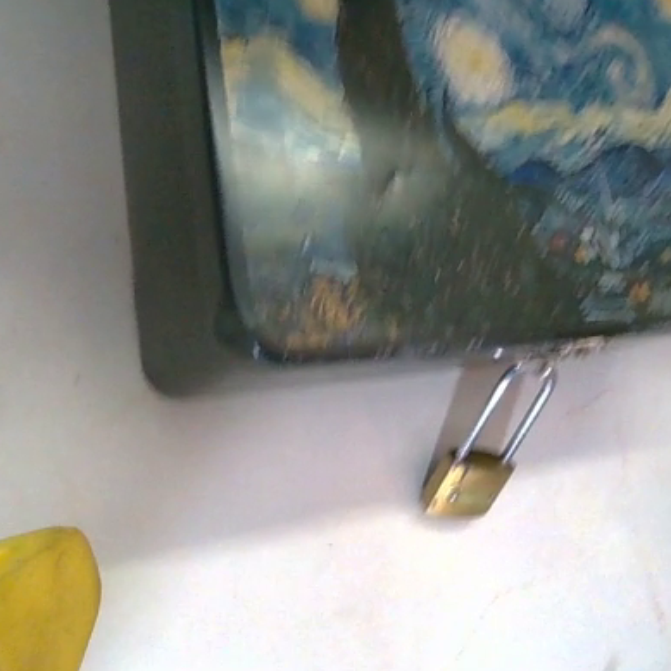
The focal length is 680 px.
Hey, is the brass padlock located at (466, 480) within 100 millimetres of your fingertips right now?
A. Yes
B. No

B.

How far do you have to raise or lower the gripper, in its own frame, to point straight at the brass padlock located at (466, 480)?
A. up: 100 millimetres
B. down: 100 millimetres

B.

